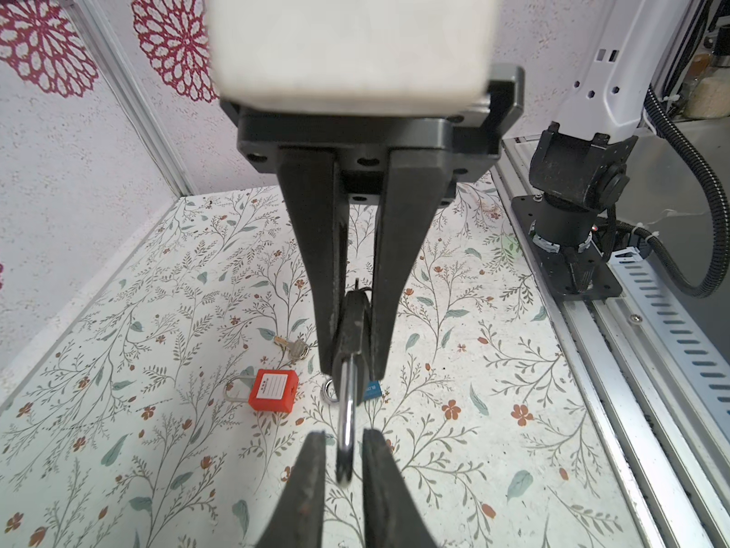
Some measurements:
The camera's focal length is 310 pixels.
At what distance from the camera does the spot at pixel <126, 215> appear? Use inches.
24.9

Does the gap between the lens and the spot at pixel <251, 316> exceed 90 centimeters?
no

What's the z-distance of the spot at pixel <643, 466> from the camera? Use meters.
0.267

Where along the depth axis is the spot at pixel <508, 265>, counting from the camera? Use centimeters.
43.6

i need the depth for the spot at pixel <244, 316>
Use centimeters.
43.7

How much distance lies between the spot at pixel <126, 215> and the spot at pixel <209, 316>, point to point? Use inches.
15.2

